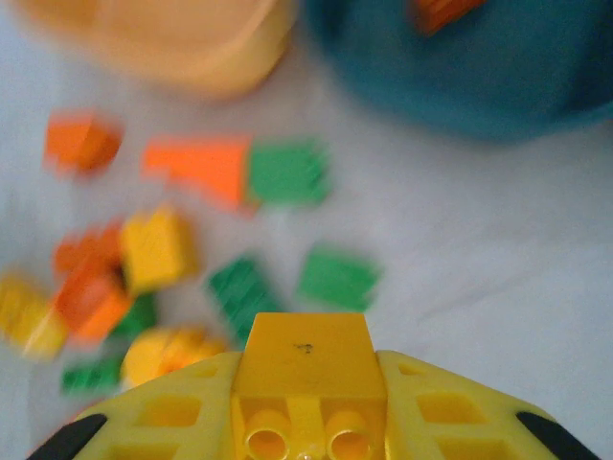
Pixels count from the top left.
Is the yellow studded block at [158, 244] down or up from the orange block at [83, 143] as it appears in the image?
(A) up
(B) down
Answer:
(B) down
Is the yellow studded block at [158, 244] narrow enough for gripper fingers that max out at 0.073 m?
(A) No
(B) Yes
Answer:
(B) Yes
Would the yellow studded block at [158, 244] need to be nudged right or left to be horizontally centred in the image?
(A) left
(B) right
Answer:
(B) right
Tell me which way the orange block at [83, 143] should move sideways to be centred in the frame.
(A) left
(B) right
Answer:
(B) right
